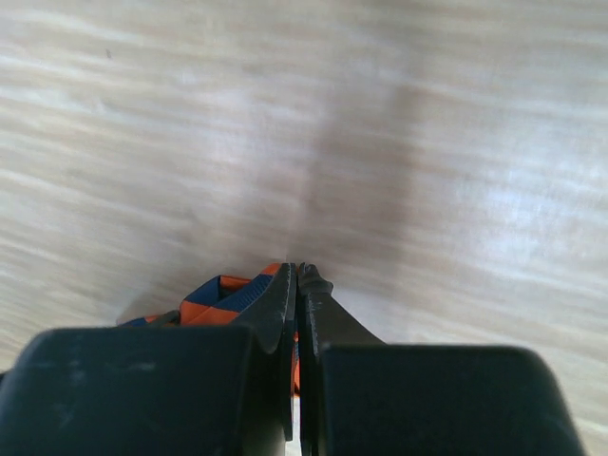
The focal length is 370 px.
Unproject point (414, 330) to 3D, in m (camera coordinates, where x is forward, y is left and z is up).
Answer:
(0.148, -0.044, -0.041)

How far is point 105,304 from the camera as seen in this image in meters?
0.196

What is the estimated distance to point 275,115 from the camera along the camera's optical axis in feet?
0.427

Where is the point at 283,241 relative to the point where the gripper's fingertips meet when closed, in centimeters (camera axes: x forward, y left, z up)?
(0.0, 0.6, 1.2)

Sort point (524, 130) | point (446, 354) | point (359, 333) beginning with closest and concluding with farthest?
point (446, 354)
point (359, 333)
point (524, 130)

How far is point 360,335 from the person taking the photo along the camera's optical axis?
0.258 ft

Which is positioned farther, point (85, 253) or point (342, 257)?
point (85, 253)

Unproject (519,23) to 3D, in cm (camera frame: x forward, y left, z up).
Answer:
(10.1, -5.8, 5.6)

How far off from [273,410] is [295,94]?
9.9 centimetres

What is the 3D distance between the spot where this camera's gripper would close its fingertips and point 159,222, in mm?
67

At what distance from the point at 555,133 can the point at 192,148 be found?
12.3 centimetres

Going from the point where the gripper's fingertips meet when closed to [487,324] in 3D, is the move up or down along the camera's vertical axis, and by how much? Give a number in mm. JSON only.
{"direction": "down", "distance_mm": 18}

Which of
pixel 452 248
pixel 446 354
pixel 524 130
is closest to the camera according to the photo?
pixel 446 354

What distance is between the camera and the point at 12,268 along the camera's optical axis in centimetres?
20.7

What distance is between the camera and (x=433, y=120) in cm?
11.6

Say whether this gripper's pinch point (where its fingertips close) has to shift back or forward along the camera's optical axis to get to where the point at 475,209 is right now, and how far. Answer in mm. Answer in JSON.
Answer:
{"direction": "back", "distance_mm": 26}

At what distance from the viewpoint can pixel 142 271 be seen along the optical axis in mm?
179

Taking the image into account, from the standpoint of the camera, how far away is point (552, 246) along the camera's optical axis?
12.1 cm

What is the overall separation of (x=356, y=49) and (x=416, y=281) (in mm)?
84

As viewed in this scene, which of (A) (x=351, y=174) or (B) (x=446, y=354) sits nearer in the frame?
(B) (x=446, y=354)

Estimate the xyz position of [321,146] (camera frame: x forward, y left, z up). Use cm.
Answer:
(13.0, -0.6, 2.8)

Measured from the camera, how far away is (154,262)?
17.4cm

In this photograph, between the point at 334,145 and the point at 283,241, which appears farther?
the point at 283,241

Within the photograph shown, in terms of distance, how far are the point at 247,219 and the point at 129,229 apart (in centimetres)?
6.1

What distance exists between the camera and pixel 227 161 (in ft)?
0.468

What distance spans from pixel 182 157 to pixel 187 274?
55 mm

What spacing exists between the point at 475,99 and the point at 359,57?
0.123ft
